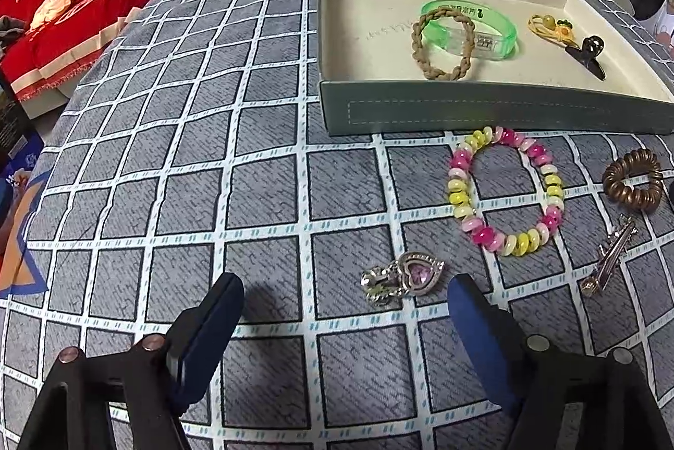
Based on the photo, the length of the heart pendant located at <405, 276> is estimated at 3.4 centimeters.
The distance from the camera to the grey checked tablecloth located at <173, 200> is 15.0 centimeters.
From the camera's viewpoint, the farther of the heart pendant located at <405, 276> and the grey tray located at <497, 116> is the grey tray.
